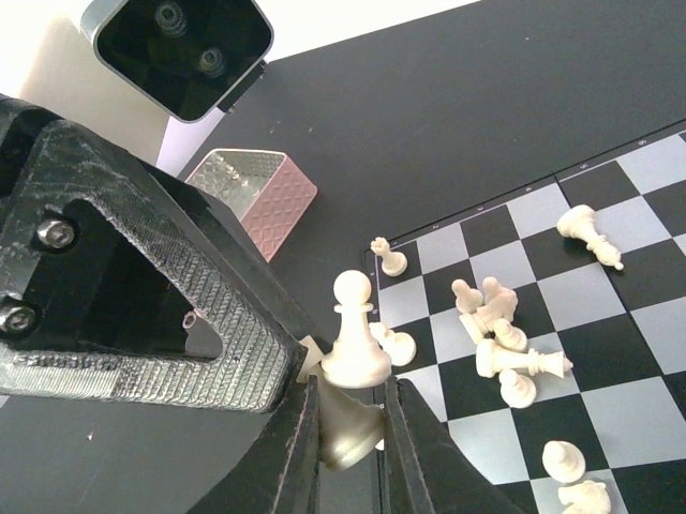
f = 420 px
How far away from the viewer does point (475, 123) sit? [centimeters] It's roughly 35.1 centimeters from the lens.
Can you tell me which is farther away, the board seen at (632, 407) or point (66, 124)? The board seen at (632, 407) sits farther back.
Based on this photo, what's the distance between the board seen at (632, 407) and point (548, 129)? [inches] About 8.1 inches.
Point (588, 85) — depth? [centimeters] Roughly 30.5 centimeters.
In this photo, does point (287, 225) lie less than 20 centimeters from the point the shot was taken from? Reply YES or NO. NO.
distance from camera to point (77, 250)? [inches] Its depth is about 3.9 inches.
